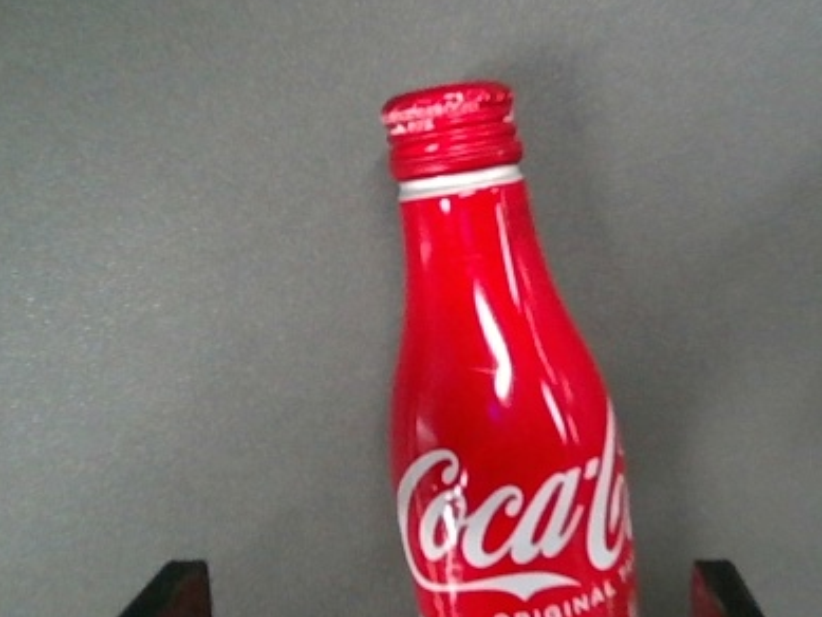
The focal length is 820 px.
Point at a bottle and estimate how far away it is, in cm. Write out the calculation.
Location: (508, 487)
Edges: (392, 462), (620, 434)
Apparent size = sqrt((620 - 392)^2 + (462 - 434)^2) = 230 px
Actual size: about 4.7 cm
Distance = focal length * actual size / apparent size = 820 * 4.7 / 230 = 16.8 cm
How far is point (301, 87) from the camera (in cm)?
19.4
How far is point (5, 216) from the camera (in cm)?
19.9
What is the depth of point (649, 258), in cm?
20.2
